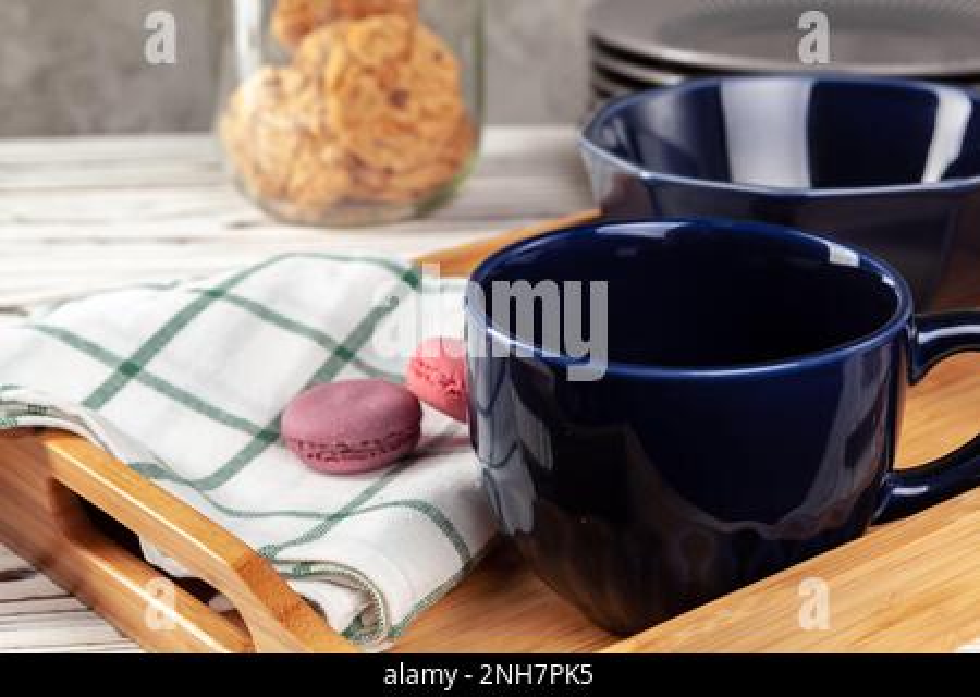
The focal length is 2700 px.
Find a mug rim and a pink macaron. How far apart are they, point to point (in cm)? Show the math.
Mug rim: at (704, 371), depth ~ 67.8 cm
Pink macaron: at (351, 425), depth ~ 80.5 cm
Difference in the image plane ~ 9.7 cm
Depth difference = 80.5 - 67.8 = 12.7 cm
Straight-line distance = sqrt(difference in the image plane**2 + depth difference**2) = sqrt(9.7**2 + 12.7**2) = 16.0 cm
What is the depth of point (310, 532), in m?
0.77
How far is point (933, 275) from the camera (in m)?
0.87
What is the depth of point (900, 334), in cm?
70.7
